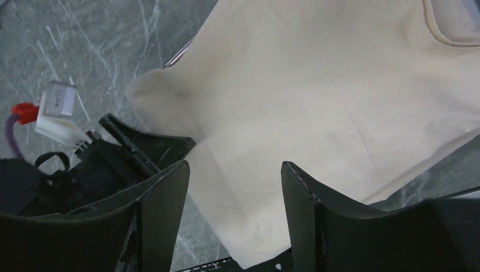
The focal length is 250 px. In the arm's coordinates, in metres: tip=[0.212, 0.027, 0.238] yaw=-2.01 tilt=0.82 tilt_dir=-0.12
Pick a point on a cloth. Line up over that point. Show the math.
Cloth: at (327, 84)
Spot straight below the gripper: (286, 135)
Gap right in the image ≈ 0.049 m
Gap up in the image ≈ 0.064 m
Image right, in the arm's axes = (cos(yaw), sin(yaw)) = (cos(-2.01), sin(-2.01)) = (-0.425, -0.905)
Image up, in the arm's axes = (-sin(yaw), cos(yaw)) = (0.905, -0.425)
Move = gap right × image right + gap up × image up = 0.049 × (-0.425, -0.905) + 0.064 × (0.905, -0.425) = (0.037, -0.072) m
New position = tip + move = (0.212, 0.027) + (0.037, -0.072) = (0.249, -0.045) m
Distance to move = √(0.037² + (-0.072)²) = 0.081 m
Lined up before moving (within 0.02 m)? 0.081 ≥ 0.02, so no
